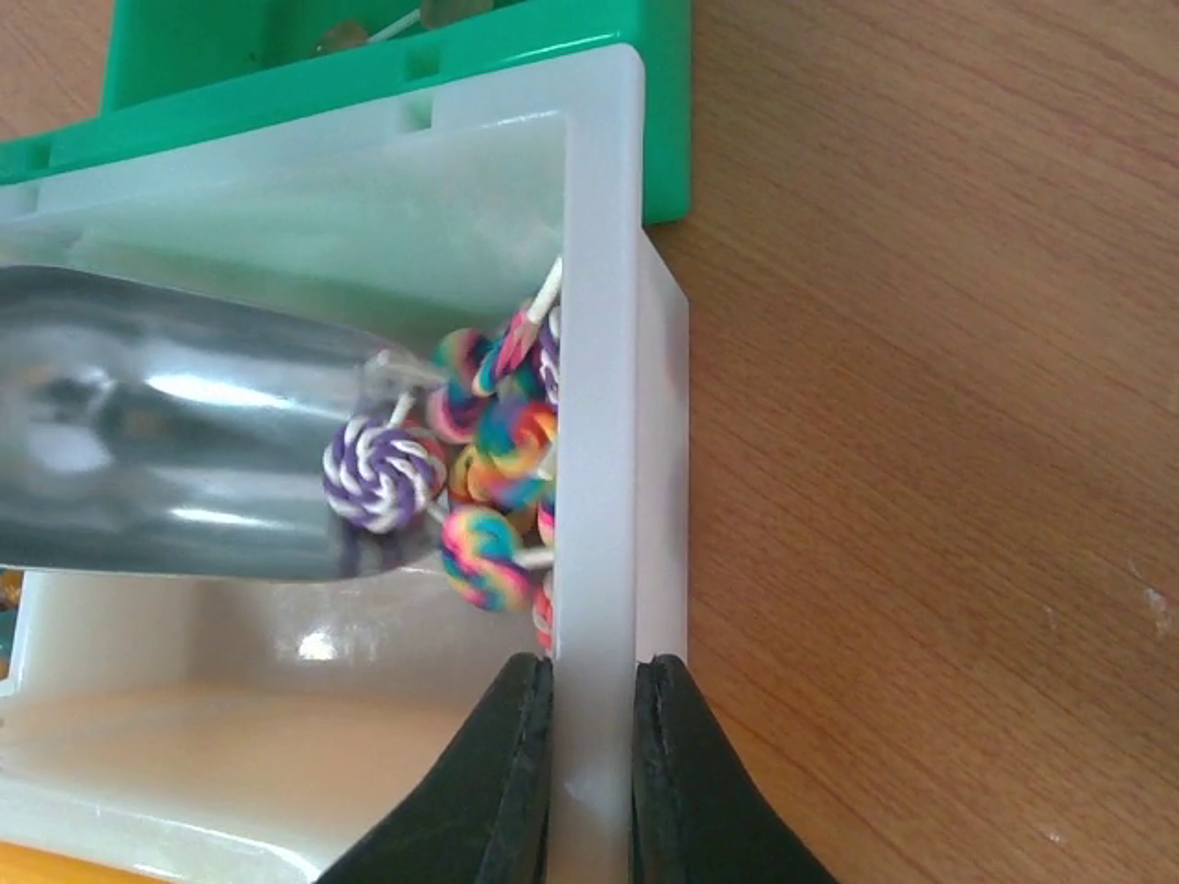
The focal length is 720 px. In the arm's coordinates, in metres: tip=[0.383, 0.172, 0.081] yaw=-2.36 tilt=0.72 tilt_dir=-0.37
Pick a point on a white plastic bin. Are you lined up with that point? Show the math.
White plastic bin: pixel (203, 728)
Spot straight below the gripper: (598, 696)
Error right in the image ≈ -0.111 m
Error up in the image ≈ -0.020 m
Image right, in the arm's axes = (cos(yaw), sin(yaw)) = (cos(-2.36), sin(-2.36)) = (-0.710, -0.704)
Image up, in the arm's axes = (-sin(yaw), cos(yaw)) = (0.704, -0.710)
Move = error right * image right + error up * image up = -0.111 * (-0.710, -0.704) + (-0.020) * (0.704, -0.710) = (0.065, 0.092) m
Target = tip + move = (0.383, 0.172) + (0.065, 0.092) = (0.448, 0.264) m
Distance to move = sqrt(0.065^2 + 0.092^2) = 0.113 m
Lined up (within 0.02 m)? 0.113 >= 0.02, so no
